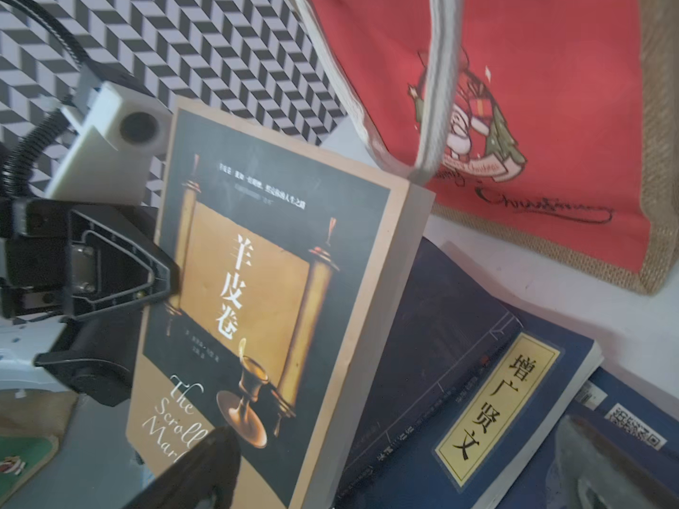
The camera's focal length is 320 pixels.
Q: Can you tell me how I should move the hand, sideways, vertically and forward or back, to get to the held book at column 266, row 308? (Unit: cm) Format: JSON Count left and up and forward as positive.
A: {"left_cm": 5.1, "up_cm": 0.0, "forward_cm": 6.2}
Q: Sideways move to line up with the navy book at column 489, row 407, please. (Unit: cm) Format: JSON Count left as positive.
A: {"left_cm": -7.0}
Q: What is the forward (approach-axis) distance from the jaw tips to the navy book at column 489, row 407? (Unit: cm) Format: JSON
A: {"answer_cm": 7.3}
